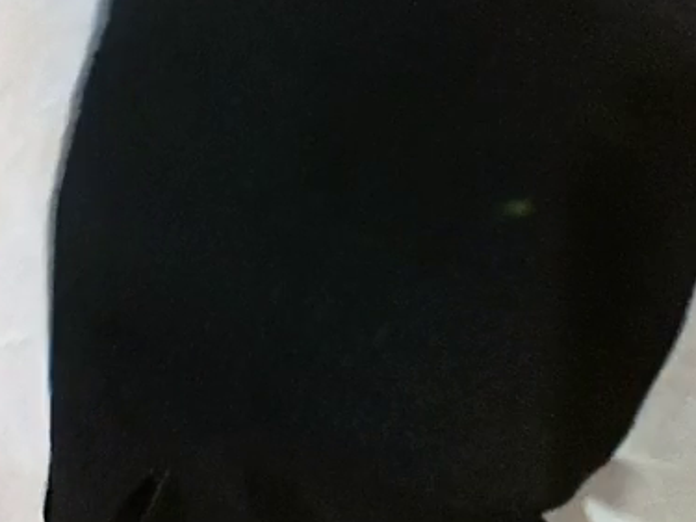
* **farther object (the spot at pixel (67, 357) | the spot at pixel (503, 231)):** The spot at pixel (67, 357).
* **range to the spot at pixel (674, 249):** 11 cm.
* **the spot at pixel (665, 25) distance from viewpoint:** 11 cm.
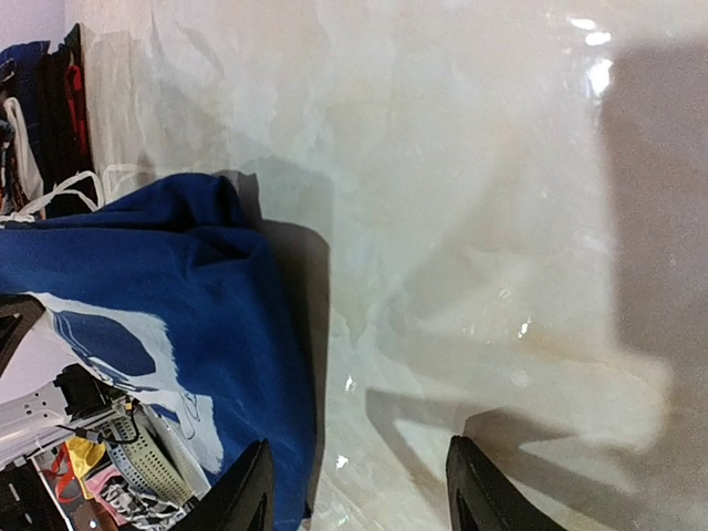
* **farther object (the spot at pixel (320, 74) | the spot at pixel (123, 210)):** The spot at pixel (123, 210).
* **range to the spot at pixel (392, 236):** 9 cm.
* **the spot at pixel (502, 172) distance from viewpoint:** 7 cm.
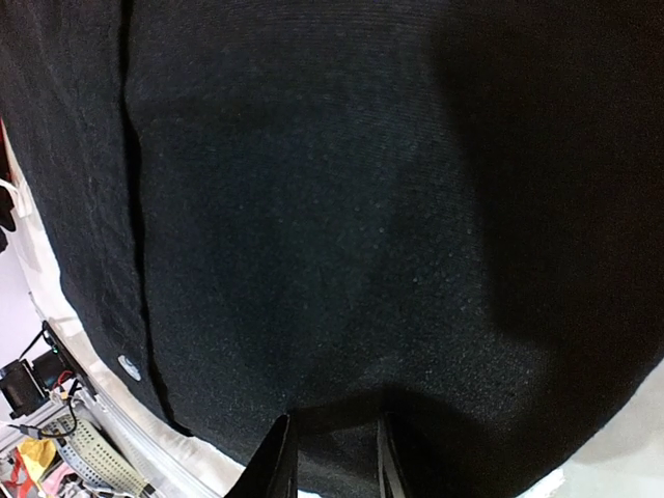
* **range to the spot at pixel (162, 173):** 9 cm.
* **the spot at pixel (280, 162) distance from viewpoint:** 7 cm.
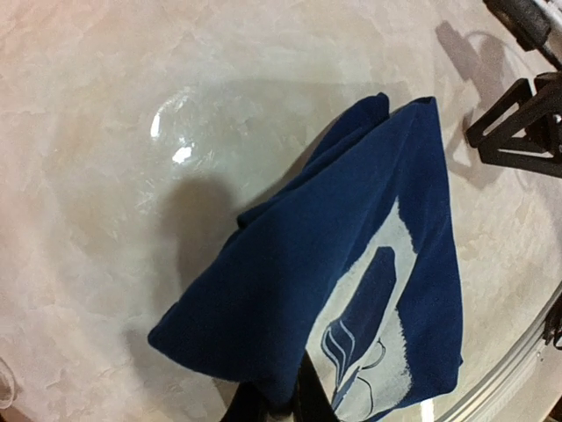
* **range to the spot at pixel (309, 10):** 17 cm.
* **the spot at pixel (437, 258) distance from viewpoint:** 19 cm.
